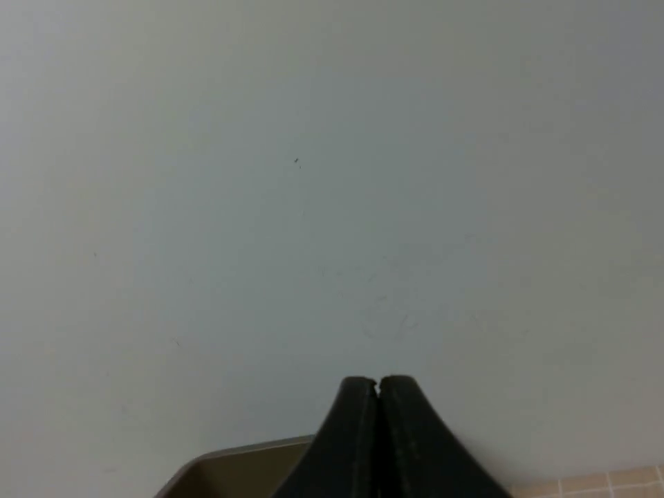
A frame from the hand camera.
How far is the spot at x=400, y=232 from where the picture was taken?
Answer:
About 63.5 cm
Report the depth value at the spot at x=511, y=341.
Answer:
About 63.6 cm
What distance is the spot at x=29, y=382 from the camera at?
Answer:
About 79.9 cm
